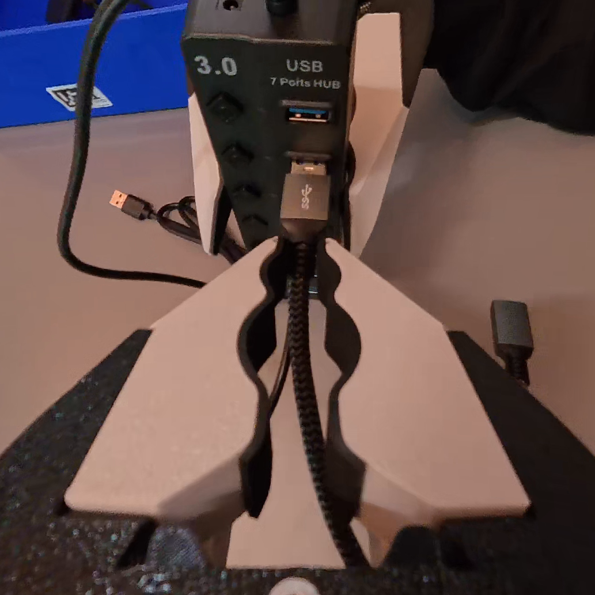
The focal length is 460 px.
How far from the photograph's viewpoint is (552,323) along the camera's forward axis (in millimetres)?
290

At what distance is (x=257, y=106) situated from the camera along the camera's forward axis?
133mm

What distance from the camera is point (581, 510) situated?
0.210 ft

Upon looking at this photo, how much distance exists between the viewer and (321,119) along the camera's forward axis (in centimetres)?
13.4

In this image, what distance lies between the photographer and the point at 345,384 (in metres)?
0.084

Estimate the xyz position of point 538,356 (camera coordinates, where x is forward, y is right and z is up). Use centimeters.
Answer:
(28.6, 14.9, -3.6)

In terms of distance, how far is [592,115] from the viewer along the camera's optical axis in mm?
298

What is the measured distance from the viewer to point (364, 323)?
3.87 inches

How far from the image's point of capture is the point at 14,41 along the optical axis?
0.301 m

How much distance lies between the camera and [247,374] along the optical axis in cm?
8.5

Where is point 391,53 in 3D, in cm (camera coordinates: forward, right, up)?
(18.1, 3.8, 9.7)

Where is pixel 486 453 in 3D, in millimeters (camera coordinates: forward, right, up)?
(72, 29, -24)
